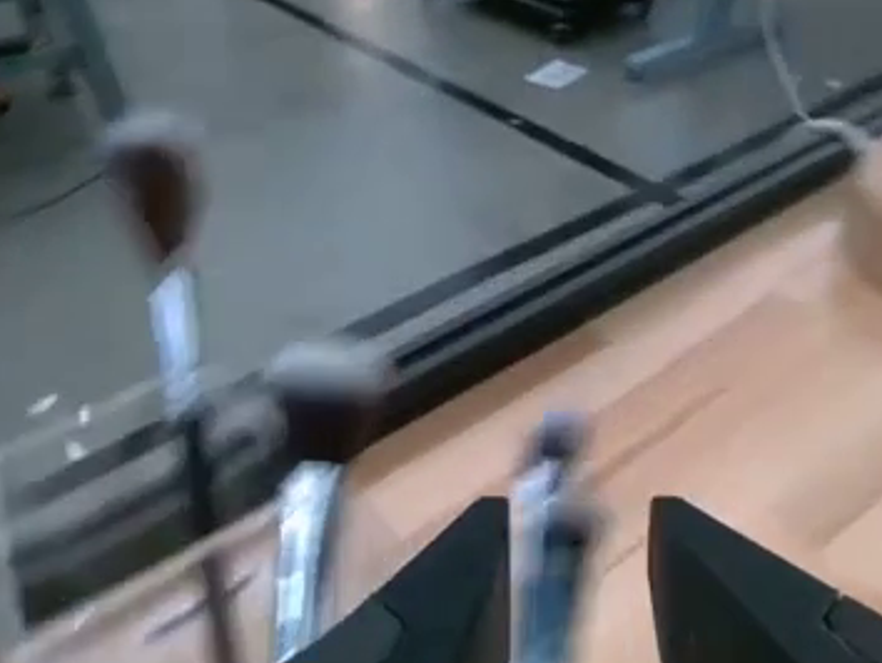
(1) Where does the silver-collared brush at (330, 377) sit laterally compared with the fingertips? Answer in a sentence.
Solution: My estimate is 46 millimeters to the left.
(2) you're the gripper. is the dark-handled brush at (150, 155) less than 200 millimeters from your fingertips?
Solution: yes
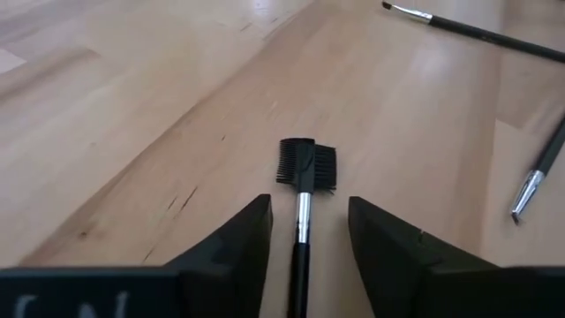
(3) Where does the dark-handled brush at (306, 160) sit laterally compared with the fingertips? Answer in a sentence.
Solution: My estimate is 2 millimeters to the left.
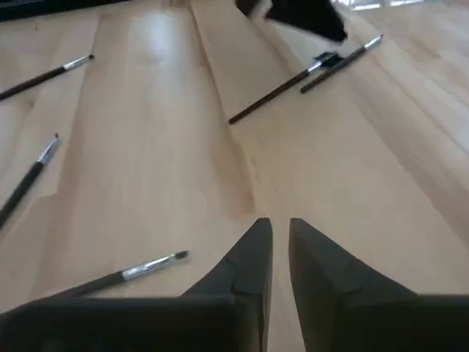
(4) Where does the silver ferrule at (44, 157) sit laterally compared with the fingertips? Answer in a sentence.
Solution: My estimate is 183 millimeters to the left.
